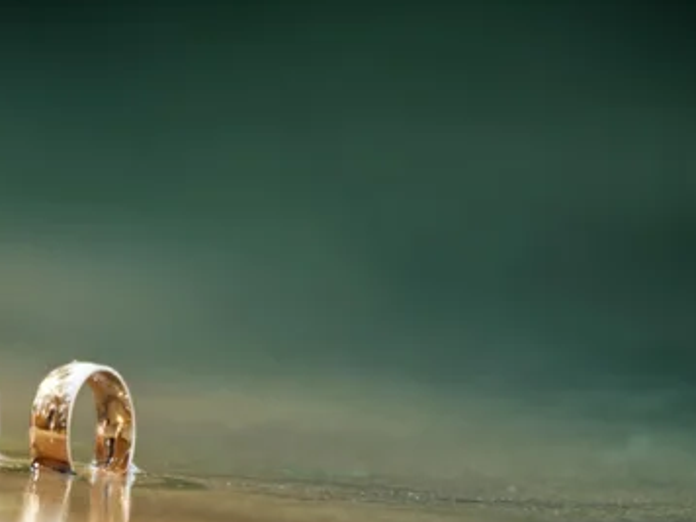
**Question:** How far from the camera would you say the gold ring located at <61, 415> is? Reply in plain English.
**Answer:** It's 375 mm away.

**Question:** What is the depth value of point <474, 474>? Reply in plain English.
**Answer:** Roughly 410 mm.

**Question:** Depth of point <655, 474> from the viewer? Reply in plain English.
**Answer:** Close to 415 mm.

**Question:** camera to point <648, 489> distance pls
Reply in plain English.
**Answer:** Somewhere near 406 mm.

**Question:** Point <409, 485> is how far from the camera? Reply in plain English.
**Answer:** Its depth is about 405 mm.

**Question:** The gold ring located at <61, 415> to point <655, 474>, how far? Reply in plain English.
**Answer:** Best guess: 126 mm.

